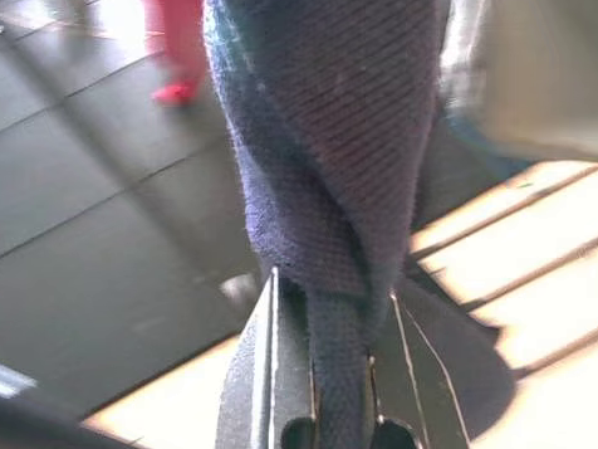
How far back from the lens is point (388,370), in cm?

7.2

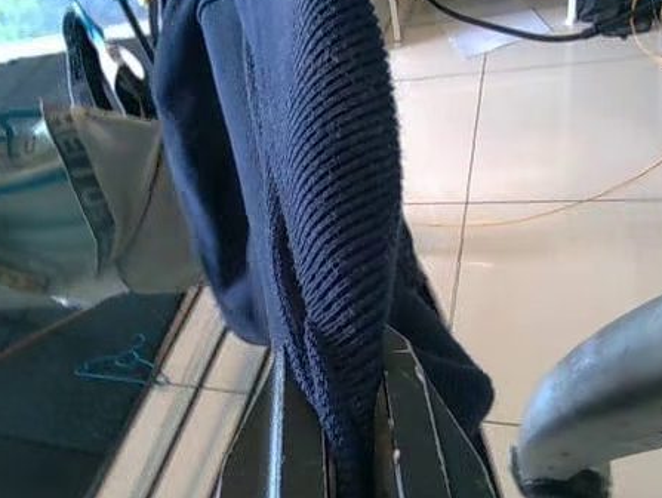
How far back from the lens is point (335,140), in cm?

7.3

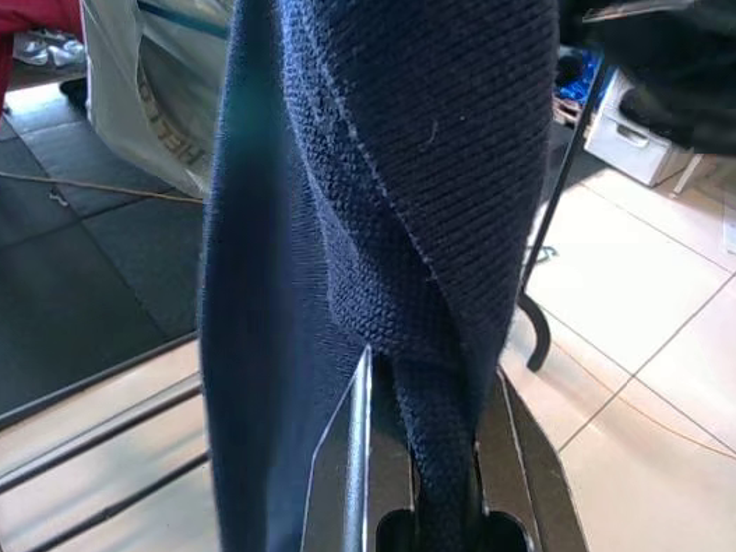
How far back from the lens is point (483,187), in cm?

6.4

